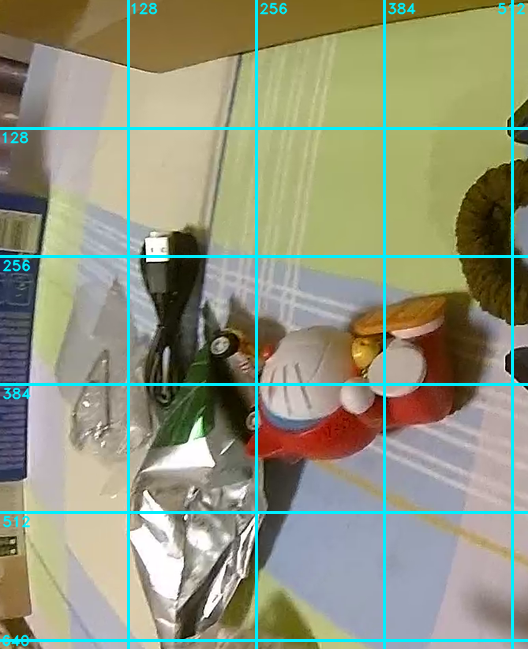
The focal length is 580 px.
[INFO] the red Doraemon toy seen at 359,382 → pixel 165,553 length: 5.9 in
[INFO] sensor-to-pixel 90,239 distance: 16.5 in
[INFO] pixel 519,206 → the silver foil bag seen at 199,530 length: 7.7 in
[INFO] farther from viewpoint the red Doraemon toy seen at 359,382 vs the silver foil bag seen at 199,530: The silver foil bag
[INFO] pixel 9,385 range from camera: 20.6 in
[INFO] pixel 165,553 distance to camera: 10.4 in
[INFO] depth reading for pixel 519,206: 6.2 in
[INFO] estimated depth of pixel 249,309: 10.7 in
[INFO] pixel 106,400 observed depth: 13.1 in
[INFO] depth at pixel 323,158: 9.2 in
